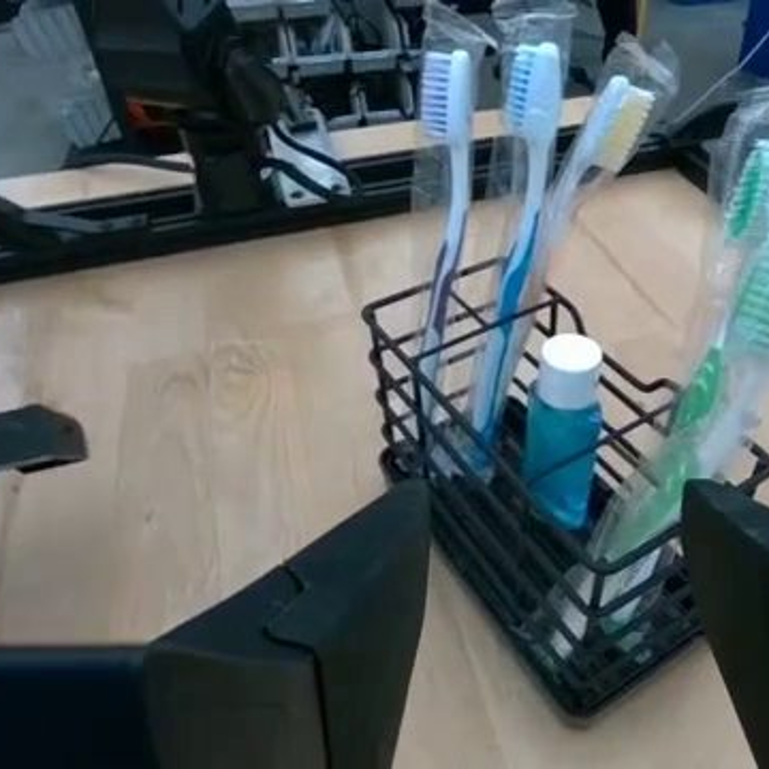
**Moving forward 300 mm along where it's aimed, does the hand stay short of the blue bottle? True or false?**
False.

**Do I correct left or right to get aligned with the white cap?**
Right.

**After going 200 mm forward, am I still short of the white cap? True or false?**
False.

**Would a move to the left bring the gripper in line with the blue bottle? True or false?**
False.

